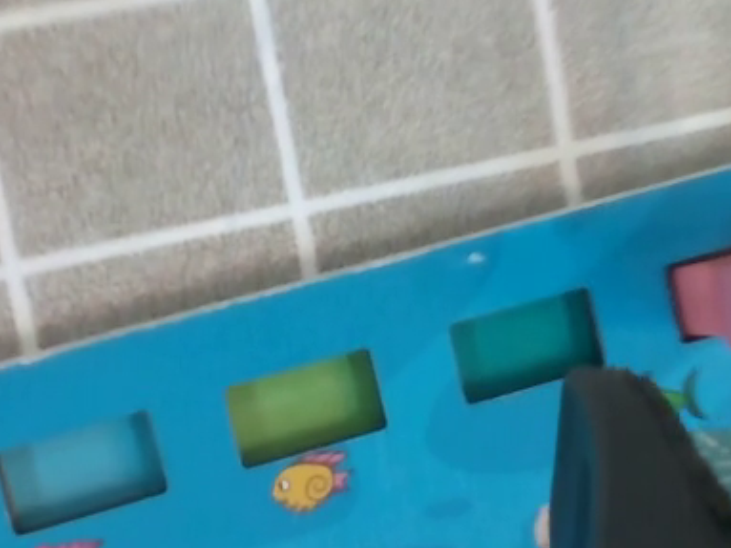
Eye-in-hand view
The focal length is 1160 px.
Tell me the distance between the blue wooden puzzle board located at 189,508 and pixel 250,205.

5 cm

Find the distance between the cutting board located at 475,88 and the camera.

not in this picture

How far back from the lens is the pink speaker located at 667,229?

no pink speaker in view

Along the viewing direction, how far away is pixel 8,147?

19 cm

